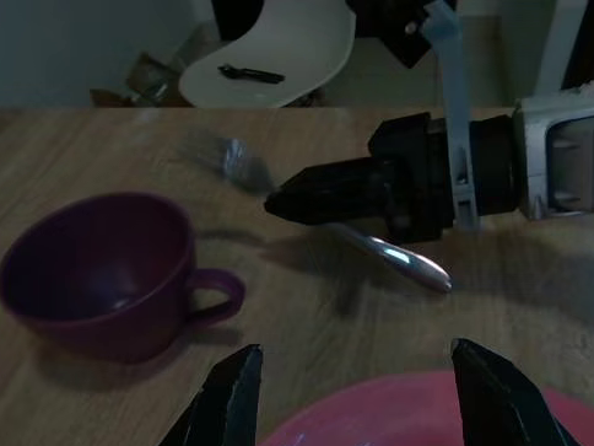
1. Is the cup wider than 7 centimetres across? (Y/N)
Y.
2. For horizontal centring in the photo, must the cup travel left or right?
Right.
